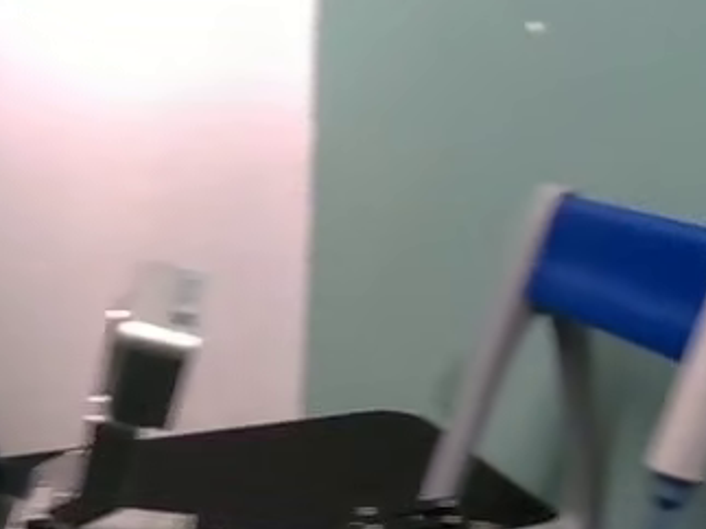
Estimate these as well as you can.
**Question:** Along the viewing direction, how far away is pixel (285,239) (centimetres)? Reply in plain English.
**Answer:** Seen from the camera, pixel (285,239) lies at a depth of 111 centimetres.

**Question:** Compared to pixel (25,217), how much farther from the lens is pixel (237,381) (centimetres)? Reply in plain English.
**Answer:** The front-to-back separation from pixel (25,217) back to pixel (237,381) is 16 centimetres.

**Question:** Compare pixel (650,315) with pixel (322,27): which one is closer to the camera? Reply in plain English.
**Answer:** In this photo, of pixel (650,315) and pixel (322,27), the one closer to the camera is pixel (650,315).

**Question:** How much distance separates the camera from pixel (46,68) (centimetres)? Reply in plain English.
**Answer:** The range from the camera to pixel (46,68) is 95 centimetres.

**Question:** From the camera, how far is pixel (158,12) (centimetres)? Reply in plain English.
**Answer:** Seen from the camera, pixel (158,12) lies at a depth of 99 centimetres.

